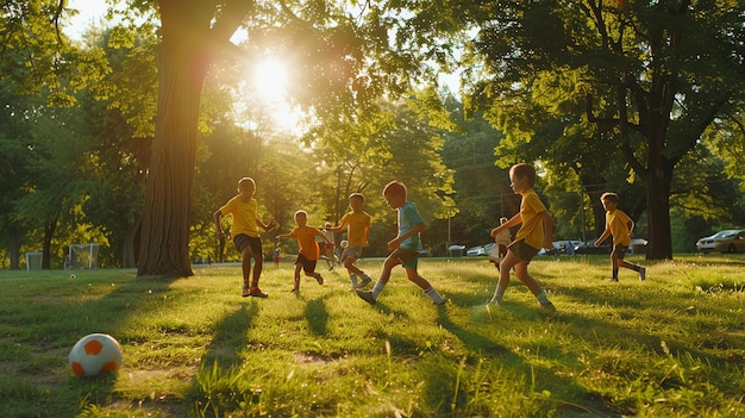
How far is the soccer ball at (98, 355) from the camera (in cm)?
401.2
